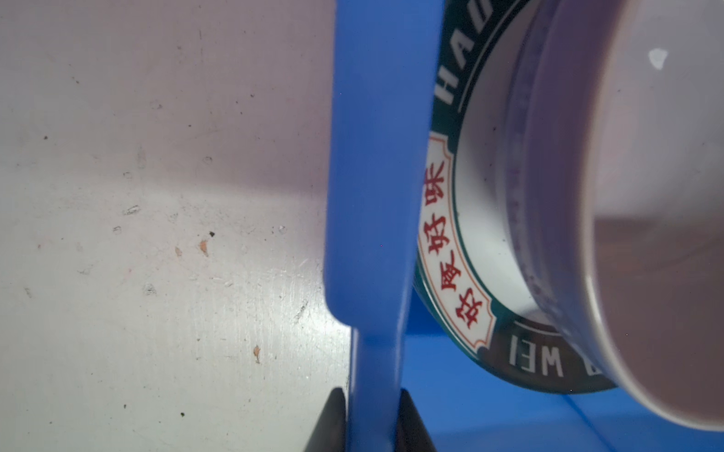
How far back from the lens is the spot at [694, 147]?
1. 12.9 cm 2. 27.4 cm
1. 12.9 cm
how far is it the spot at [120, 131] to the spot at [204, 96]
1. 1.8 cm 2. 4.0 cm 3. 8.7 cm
2. 4.0 cm
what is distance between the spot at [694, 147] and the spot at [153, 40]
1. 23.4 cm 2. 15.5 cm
1. 23.4 cm
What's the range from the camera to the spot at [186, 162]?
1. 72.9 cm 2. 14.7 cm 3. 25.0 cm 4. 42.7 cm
2. 14.7 cm
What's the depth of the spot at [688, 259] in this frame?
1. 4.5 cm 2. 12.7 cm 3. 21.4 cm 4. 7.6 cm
2. 12.7 cm
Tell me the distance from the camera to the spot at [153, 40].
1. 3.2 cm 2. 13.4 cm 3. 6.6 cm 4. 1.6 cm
2. 13.4 cm
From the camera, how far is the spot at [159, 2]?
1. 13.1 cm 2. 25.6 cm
1. 13.1 cm
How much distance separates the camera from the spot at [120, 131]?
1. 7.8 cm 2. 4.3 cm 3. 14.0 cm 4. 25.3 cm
3. 14.0 cm
